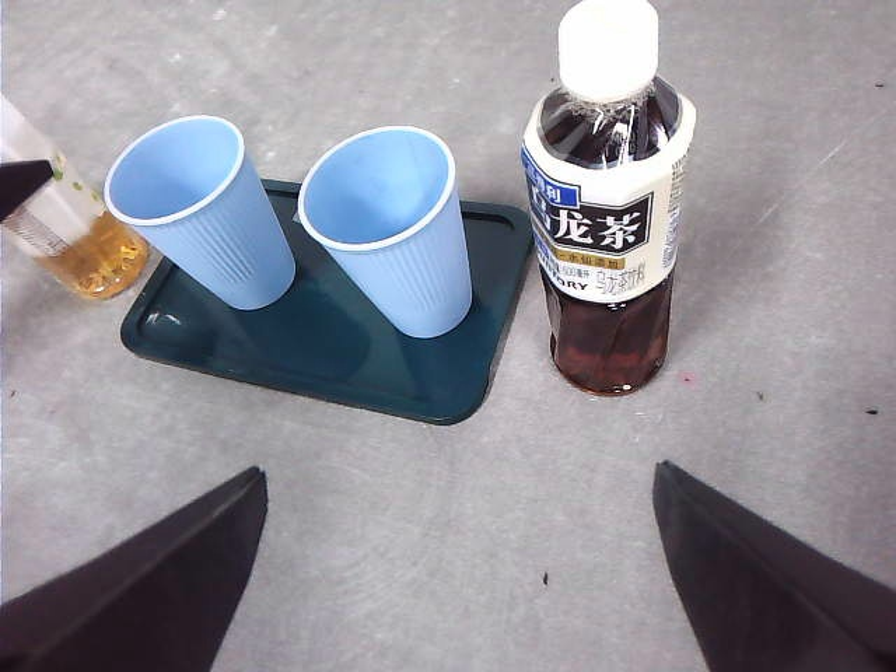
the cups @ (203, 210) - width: 75 mm.
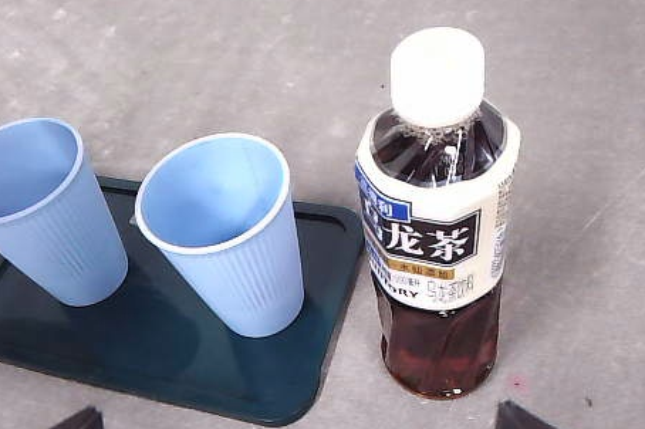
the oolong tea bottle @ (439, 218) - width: 56 mm.
